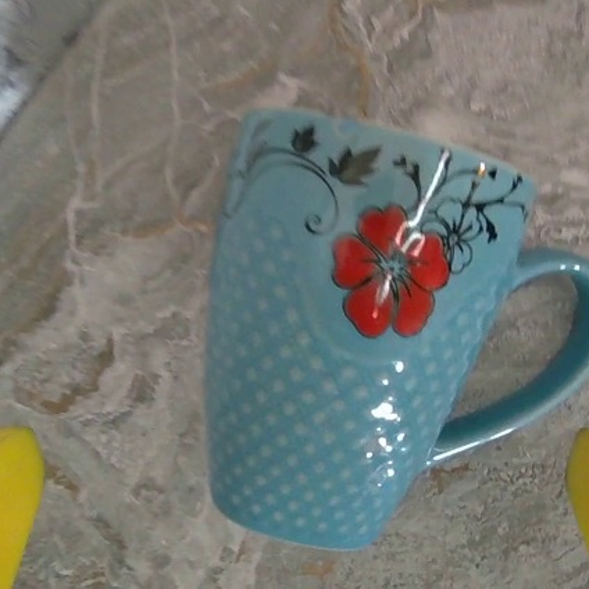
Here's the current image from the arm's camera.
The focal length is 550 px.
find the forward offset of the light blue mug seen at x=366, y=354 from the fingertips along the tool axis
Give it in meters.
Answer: Estimated 0.030 m.
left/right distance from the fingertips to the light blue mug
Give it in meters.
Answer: 0.014 m right or so.
